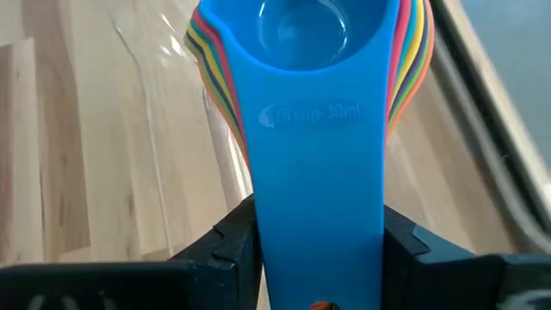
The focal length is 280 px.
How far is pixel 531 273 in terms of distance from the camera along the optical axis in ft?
0.115

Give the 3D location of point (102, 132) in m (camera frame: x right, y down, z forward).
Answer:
(-0.167, -0.022, 0.259)

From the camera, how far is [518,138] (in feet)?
0.688

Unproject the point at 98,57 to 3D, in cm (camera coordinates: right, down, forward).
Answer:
(-18.4, -9.9, 27.8)

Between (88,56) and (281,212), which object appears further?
(88,56)

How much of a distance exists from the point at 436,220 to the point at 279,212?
18.2cm

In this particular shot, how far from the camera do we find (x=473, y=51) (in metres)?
0.231

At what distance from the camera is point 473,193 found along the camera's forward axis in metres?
0.211

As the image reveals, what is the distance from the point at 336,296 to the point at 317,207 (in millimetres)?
29

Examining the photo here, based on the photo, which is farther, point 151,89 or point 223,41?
point 151,89

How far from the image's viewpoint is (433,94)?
23.1 cm

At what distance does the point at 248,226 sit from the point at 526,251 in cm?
22.5

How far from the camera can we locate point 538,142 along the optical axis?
0.213 meters

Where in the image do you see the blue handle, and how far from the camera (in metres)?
(318, 198), 0.072 metres

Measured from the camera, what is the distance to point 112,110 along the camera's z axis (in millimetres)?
263

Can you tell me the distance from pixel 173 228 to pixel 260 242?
172 millimetres

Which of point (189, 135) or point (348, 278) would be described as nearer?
point (348, 278)

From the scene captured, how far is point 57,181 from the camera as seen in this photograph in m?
0.253
